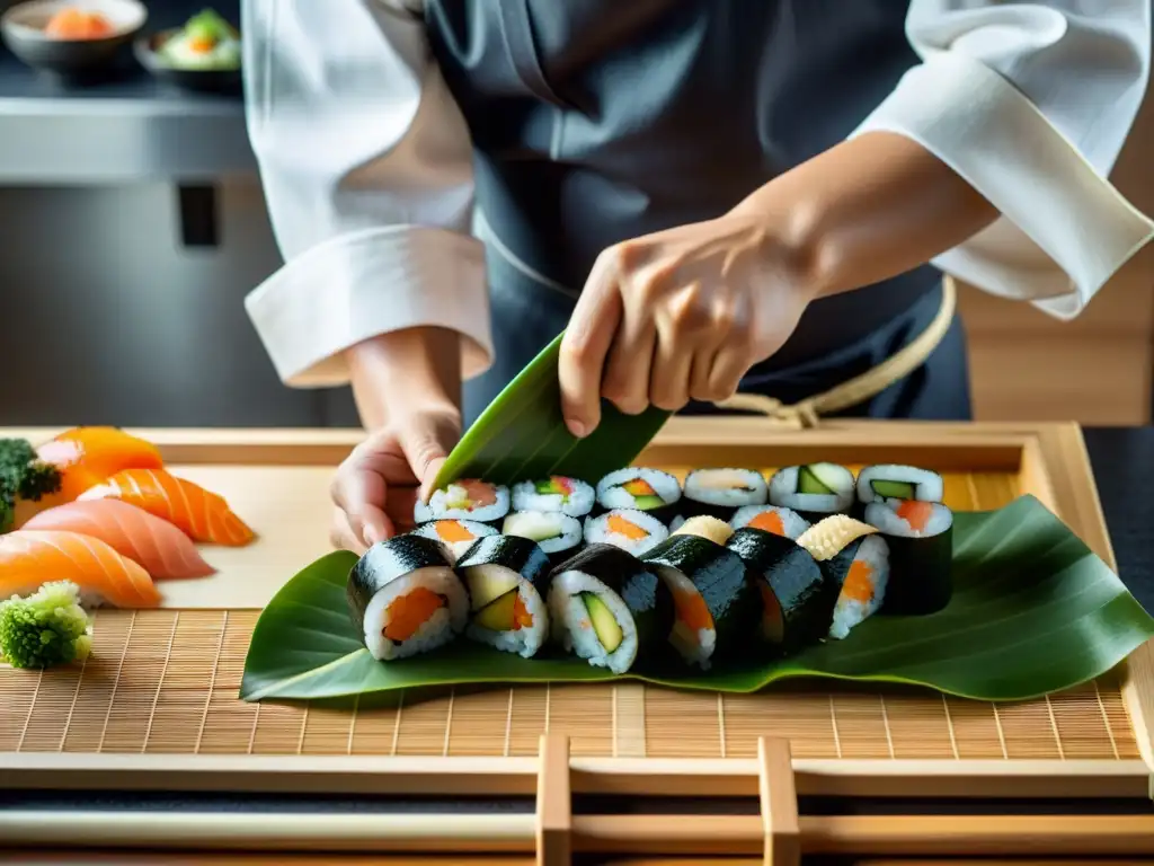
(1) How long does the sushi roll at x=706, y=592 measure from end to end? Answer in m. Roughly is fine.
Solution: About 0.07 meters
(2) At what distance from the camera does the dark ceramic bowl at x=180, y=73 appear? Answer in m. Roughly is fine.
Solution: About 1.65 meters
(3) For my lab report, what is the width of the sushi roll at x=706, y=592? Answer in m. Roughly is fine.
Solution: About 0.04 meters
